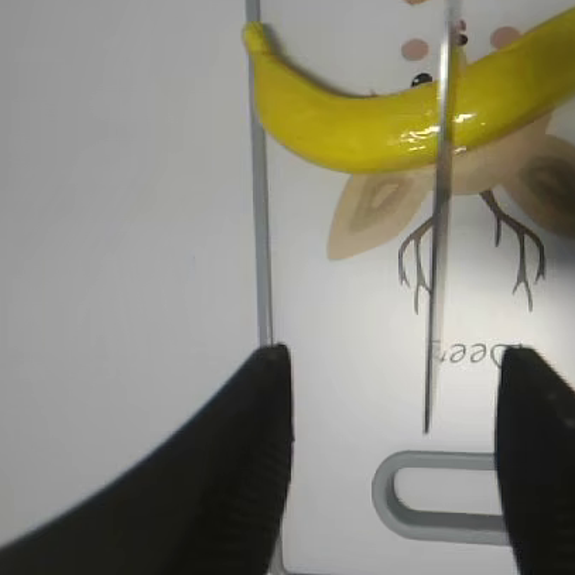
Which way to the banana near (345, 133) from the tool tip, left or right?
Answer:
left
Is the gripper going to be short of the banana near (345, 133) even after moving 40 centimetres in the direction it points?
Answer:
no
